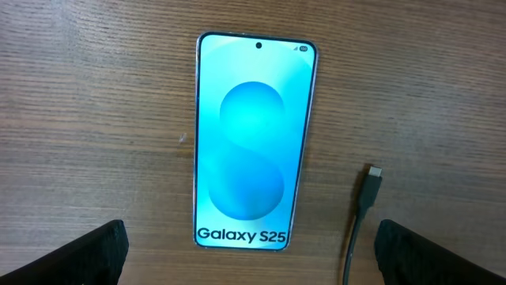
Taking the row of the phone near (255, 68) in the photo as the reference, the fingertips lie below it.
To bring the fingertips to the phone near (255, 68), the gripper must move 2 mm right, 45 mm up and 85 mm forward.
